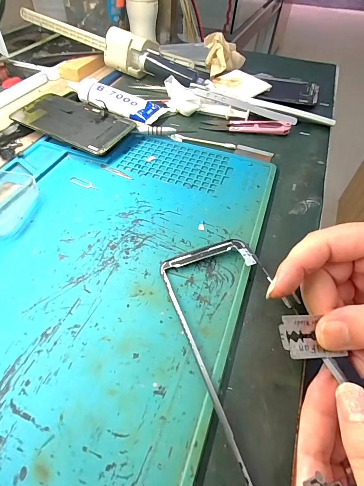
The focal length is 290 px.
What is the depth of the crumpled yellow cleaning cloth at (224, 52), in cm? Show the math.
Opposite edges: (215, 32), (229, 72)
Actual size ≈ 6.5 cm
Apparent size = √((229 - 215)² + (72 - 32)²) = 42 px
Distance = focal length × actual size / apparent size = 290 × 6.5 / 42 = 44.9 cm
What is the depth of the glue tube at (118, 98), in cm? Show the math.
Opposite edges: (68, 82), (159, 117)
Actual size ≈ 12.3 cm
Apparent size = √((159 - 68)² + (117 - 82)²) = 97 px
Distance = focal length × actual size / apparent size = 290 × 12.3 / 97 = 36.8 cm
